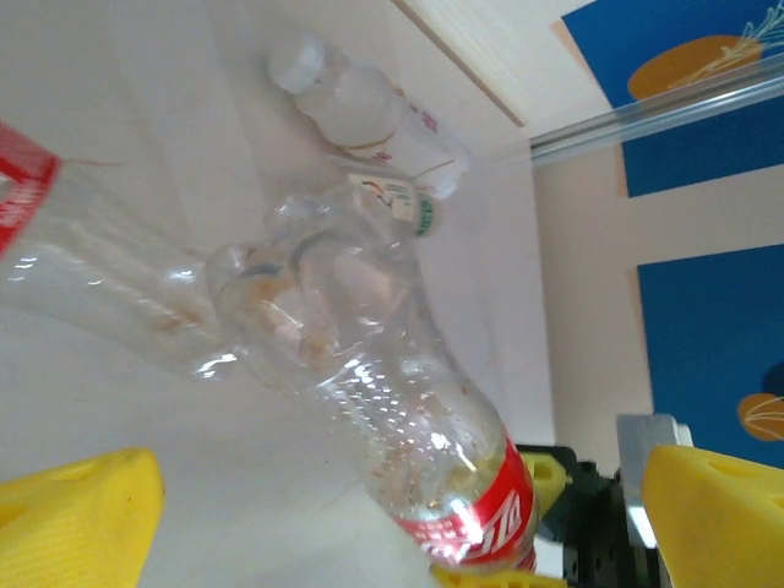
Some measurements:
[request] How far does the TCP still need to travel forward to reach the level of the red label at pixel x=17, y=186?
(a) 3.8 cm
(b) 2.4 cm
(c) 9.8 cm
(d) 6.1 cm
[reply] c
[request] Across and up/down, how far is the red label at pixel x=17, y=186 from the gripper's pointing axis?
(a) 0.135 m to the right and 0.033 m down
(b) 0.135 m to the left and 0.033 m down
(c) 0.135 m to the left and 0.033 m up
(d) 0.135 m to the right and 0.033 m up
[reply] c
